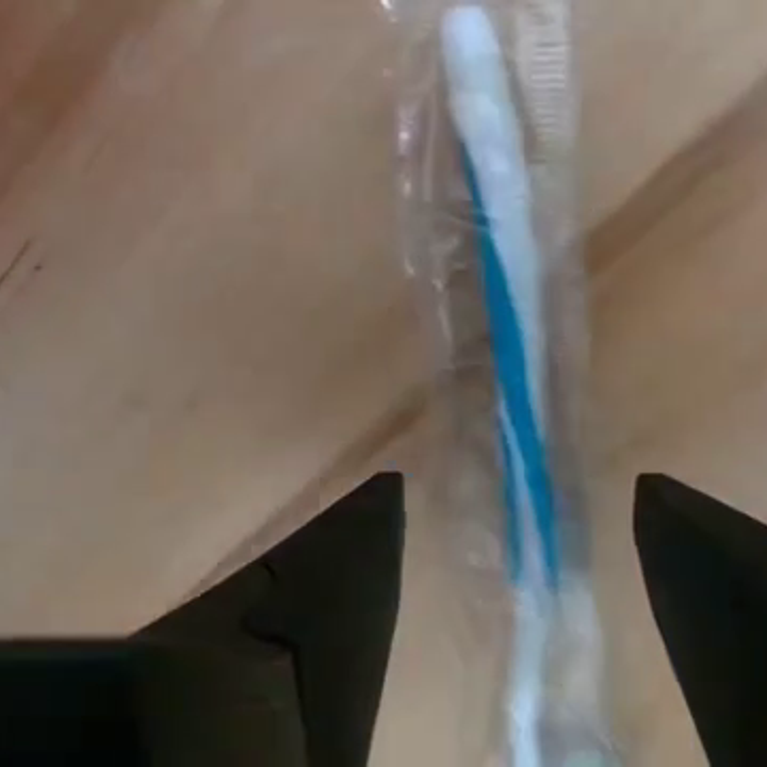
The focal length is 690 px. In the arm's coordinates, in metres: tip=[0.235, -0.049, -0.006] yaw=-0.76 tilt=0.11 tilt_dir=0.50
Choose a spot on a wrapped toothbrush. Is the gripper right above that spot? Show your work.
Wrapped toothbrush: pixel (499, 365)
Going straight down, the gripper lands at: (520, 493)
Offset right in the image ≈ -0.004 m
Offset up in the image ≈ 0.022 m
Image right, in the arm's axes = (cos(yaw), sin(yaw)) = (cos(-0.76), sin(-0.76)) = (0.725, -0.689)
Image up, in the arm's axes = (-sin(yaw), cos(yaw)) = (0.689, 0.725)
Move = offset right * image right + offset up * image up = -0.004 * (0.725, -0.689) + 0.022 * (0.689, 0.725) = (0.012, 0.019) m
New position = tip + move = (0.235, -0.049) + (0.012, 0.019) = (0.247, -0.030) m
Distance to move = sqrt(0.012^2 + 0.019^2) = 0.022 m
Lined up (within 0.02 m)? 0.022 >= 0.02, so no
